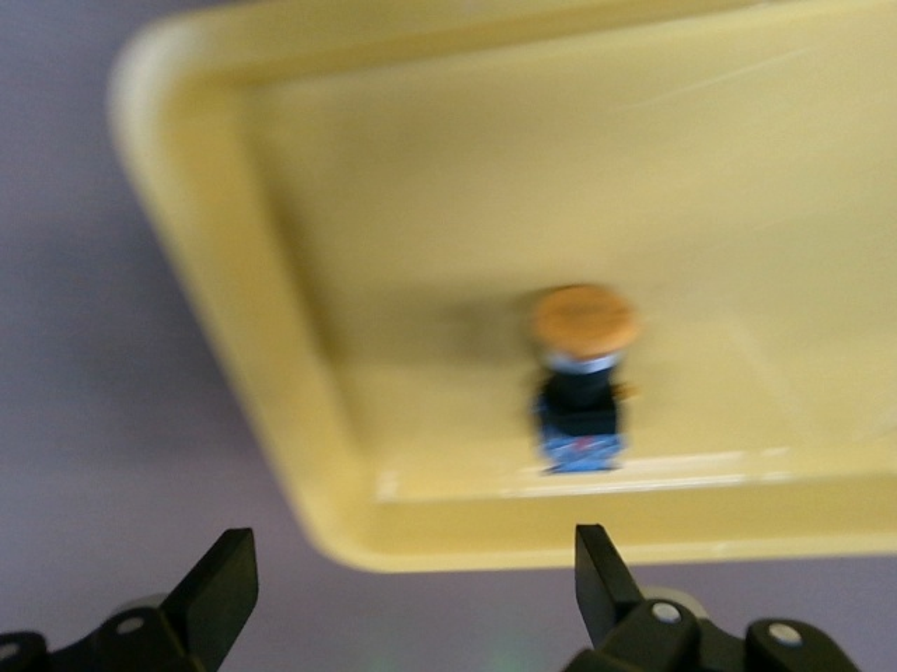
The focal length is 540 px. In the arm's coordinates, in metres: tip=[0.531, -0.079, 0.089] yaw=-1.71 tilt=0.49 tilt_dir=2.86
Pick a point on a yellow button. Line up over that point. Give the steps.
Yellow button: pixel (585, 321)
Spot straight below the gripper: (440, 354)
Gap right in the picture ≈ 0.056 m
Gap up in the picture ≈ 0.030 m
Picture right, in the arm's axes = (cos(yaw), sin(yaw)) = (cos(-1.71), sin(-1.71)) = (-0.139, -0.990)
Picture up, in the arm's axes = (-sin(yaw), cos(yaw)) = (0.990, -0.139)
Move = gap right × picture right + gap up × picture up = 0.056 × (-0.139, -0.990) + 0.030 × (0.990, -0.139) = (0.022, -0.060) m
Target = tip + move = (0.531, -0.079) + (0.022, -0.060) = (0.553, -0.139) m
Distance to move = √(0.022² + (-0.060)²) = 0.064 m
Lined up before the move (within 0.02 m)? 0.064 ≥ 0.02, so no
